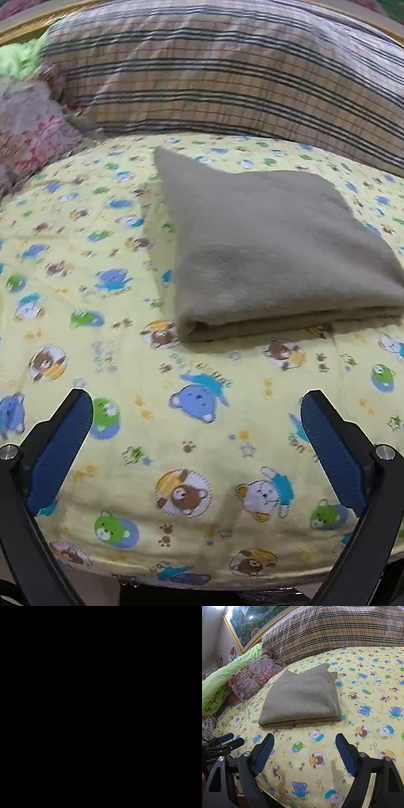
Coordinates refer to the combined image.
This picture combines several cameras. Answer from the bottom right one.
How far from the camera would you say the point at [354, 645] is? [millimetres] Approx. 431 mm
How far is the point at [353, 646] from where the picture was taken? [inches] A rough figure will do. Approx. 16 in
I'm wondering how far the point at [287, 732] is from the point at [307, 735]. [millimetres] Approx. 56 mm
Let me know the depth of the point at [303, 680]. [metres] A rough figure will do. Approx. 0.29 m
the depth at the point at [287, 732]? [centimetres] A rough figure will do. Approx. 23 cm
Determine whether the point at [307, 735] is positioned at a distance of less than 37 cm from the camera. Yes
